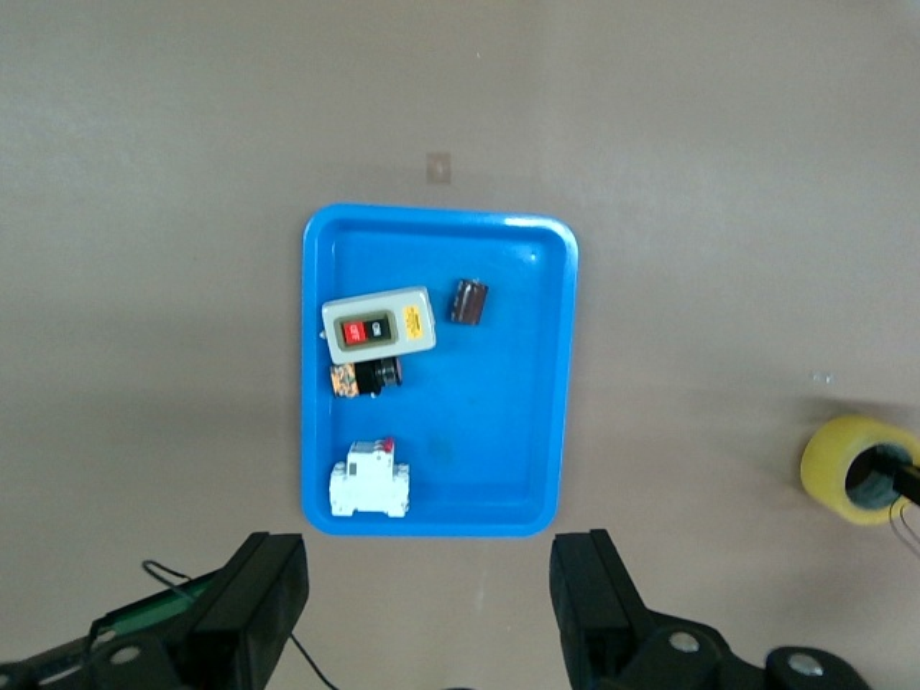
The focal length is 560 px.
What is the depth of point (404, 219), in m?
0.526
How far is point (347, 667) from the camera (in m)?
0.631
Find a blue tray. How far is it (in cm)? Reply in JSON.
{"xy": [475, 417], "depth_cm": 59.1}
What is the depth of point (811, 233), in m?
0.585
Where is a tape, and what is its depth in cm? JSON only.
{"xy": [841, 480], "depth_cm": 58.7}
